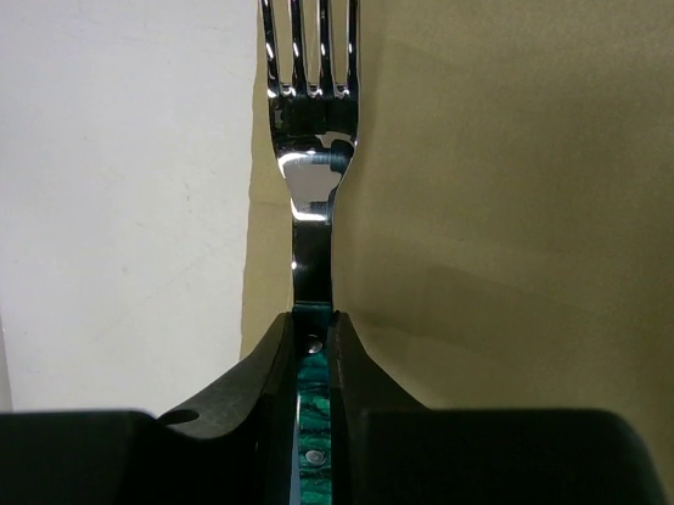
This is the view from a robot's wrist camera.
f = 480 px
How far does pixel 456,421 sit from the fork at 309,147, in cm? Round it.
11 centimetres
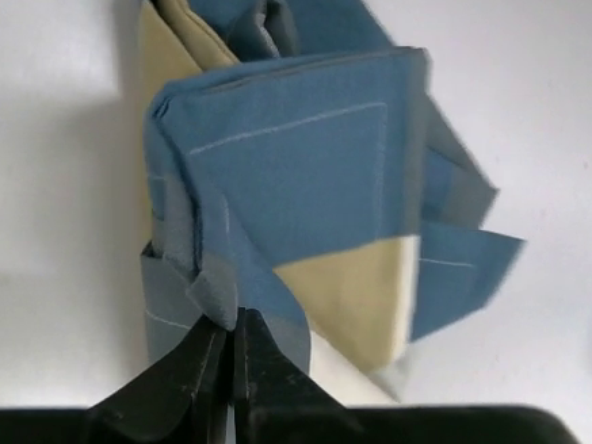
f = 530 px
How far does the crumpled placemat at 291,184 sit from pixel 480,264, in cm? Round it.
13 centimetres
